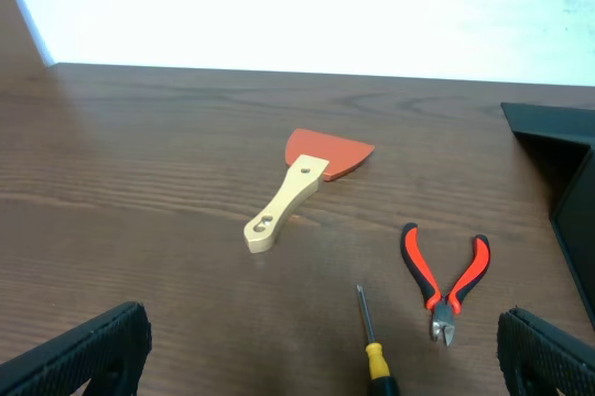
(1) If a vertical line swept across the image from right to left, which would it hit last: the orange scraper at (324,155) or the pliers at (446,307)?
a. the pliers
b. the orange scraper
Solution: b
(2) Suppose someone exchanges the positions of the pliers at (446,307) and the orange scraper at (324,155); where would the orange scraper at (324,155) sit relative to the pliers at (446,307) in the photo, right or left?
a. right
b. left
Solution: a
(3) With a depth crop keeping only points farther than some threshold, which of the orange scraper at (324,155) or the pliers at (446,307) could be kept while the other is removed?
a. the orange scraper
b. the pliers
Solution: a
